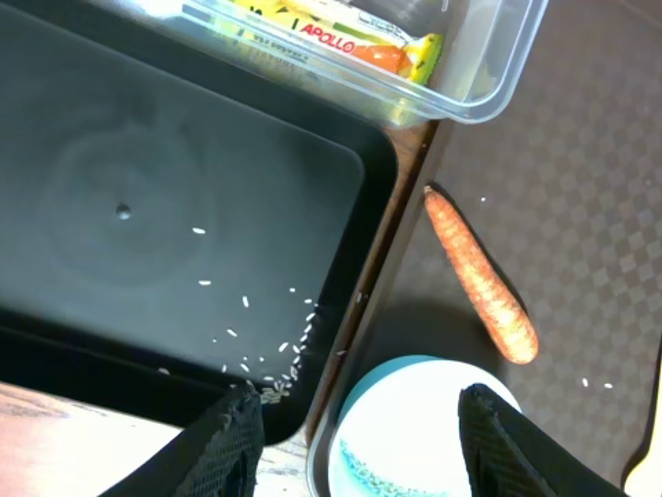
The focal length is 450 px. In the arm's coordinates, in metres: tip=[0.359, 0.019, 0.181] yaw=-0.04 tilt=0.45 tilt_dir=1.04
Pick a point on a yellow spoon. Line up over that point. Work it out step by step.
Yellow spoon: pixel (648, 475)
Spot straight below the gripper: (287, 285)
Offset right in the image ≈ 0.269 m
Offset up in the image ≈ -0.150 m
Image right, in the arm's axes = (cos(yaw), sin(yaw)) = (cos(-0.04), sin(-0.04)) = (0.999, -0.040)
Image up, in the arm's axes = (-sin(yaw), cos(yaw)) = (0.040, 0.999)
Move = offset right × image right + offset up × image up = 0.269 × (0.999, -0.040) + (-0.150) × (0.040, 0.999) = (0.263, -0.161) m
Goal = tip + move = (0.359, 0.019) + (0.263, -0.161) = (0.622, -0.142) m
Distance to move = √(0.263² + (-0.161)²) = 0.308 m
Lined up before moving (within 0.02 m)? 0.308 ≥ 0.02, so no
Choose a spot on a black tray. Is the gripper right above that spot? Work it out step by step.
Black tray: pixel (621, 185)
Spot straight below the gripper: (287, 285)
Offset right in the image ≈ 0.236 m
Offset up in the image ≈ 0.066 m
Image right, in the arm's axes = (cos(yaw), sin(yaw)) = (cos(-0.04), sin(-0.04)) = (0.999, -0.040)
Image up, in the arm's axes = (-sin(yaw), cos(yaw)) = (0.040, 0.999)
Move = offset right × image right + offset up × image up = 0.236 × (0.999, -0.040) + 0.066 × (0.040, 0.999) = (0.238, 0.056) m
Goal = tip + move = (0.359, 0.019) + (0.238, 0.056) = (0.597, 0.075) m
Distance to move = √(0.238² + 0.056²) = 0.244 m
Lined up (within 0.02 m)? 0.244 ≥ 0.02, so no
